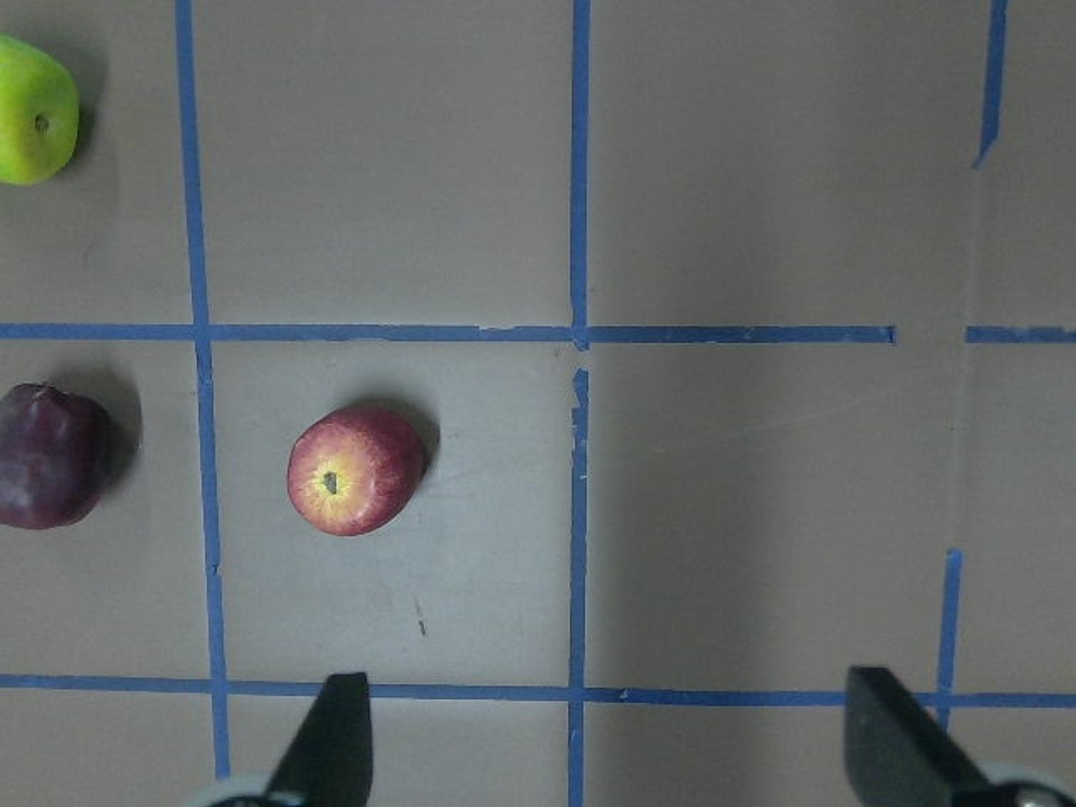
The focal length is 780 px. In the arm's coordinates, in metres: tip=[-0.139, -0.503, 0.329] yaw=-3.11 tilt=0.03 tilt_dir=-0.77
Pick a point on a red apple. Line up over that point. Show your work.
Red apple: at (353, 471)
Going straight down, the gripper lands at: (579, 450)
Offset right in the picture ≈ -0.126 m
Offset up in the picture ≈ -0.001 m
Picture right, in the arm's axes = (cos(yaw), sin(yaw)) = (cos(-3.11), sin(-3.11)) = (-1.000, -0.032)
Picture up, in the arm's axes = (-sin(yaw), cos(yaw)) = (0.032, -1.000)
Move = offset right × picture right + offset up × picture up = -0.126 × (-1.000, -0.032) + (-0.001) × (0.032, -1.000) = (0.126, 0.005) m
New position = tip + move = (-0.139, -0.503) + (0.126, 0.005) = (-0.013, -0.498) m
Length of the move = √(0.126² + 0.005²) = 0.126 m
Lined up before the move (within 0.02 m)? 0.126 ≥ 0.02, so no
